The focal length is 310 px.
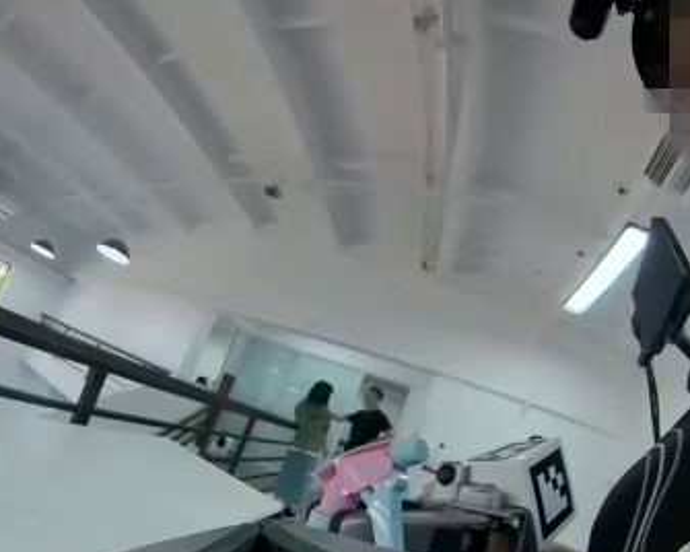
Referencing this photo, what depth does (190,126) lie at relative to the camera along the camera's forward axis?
3.67 m

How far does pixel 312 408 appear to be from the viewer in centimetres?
325.3

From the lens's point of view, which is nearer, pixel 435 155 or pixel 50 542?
pixel 50 542

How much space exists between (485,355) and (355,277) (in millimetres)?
2097

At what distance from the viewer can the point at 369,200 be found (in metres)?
4.22

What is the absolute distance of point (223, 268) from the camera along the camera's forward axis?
5300mm

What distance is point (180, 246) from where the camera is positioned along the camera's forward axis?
18.816 ft

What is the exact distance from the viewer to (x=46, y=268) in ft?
17.59

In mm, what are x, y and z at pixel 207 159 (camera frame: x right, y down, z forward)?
(-1794, -1710, 4150)

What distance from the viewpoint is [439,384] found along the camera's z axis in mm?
3909

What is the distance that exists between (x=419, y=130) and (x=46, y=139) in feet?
17.68

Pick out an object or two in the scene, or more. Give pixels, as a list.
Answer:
- bottle (367, 476)

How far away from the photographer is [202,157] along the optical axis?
4233mm

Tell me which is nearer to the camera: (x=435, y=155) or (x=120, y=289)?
(x=435, y=155)

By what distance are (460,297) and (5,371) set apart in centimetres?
862.0

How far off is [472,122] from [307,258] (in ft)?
10.11

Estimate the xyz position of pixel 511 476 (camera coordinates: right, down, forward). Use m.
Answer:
(0.129, 0.131, 0.191)
